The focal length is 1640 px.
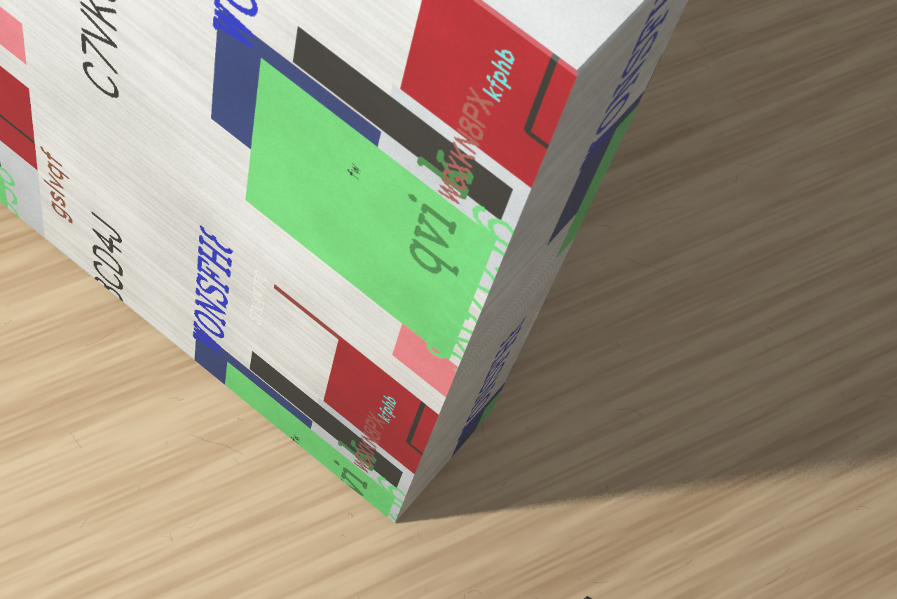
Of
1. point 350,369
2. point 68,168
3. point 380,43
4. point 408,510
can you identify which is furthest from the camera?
point 408,510

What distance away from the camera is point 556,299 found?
0.625 m

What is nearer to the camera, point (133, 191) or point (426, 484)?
point (133, 191)

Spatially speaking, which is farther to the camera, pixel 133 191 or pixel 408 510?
pixel 408 510

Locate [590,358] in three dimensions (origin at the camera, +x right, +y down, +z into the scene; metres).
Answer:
(0.053, 0.022, 0.616)

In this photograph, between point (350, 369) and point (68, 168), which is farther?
point (68, 168)

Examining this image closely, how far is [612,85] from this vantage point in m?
0.373

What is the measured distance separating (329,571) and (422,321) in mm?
144

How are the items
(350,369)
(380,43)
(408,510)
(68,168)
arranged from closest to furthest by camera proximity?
1. (380,43)
2. (350,369)
3. (68,168)
4. (408,510)

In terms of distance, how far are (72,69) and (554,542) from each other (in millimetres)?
235

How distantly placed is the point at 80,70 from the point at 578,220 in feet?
0.502

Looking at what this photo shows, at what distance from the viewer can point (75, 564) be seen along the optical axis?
54.8 cm

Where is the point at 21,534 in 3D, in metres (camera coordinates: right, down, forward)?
(-0.144, 0.079, 0.550)

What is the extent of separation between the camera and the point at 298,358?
1.728 feet

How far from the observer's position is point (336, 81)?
0.395 metres

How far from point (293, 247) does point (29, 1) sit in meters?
0.104

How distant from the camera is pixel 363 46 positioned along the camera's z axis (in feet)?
1.235

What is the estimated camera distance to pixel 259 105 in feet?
1.401

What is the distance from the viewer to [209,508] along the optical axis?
1.854 ft

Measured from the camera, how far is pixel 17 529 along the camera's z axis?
0.551m

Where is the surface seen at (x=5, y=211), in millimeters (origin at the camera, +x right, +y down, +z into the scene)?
(-164, -32, 604)

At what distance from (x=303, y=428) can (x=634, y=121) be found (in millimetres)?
201

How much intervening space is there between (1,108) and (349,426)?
0.156m
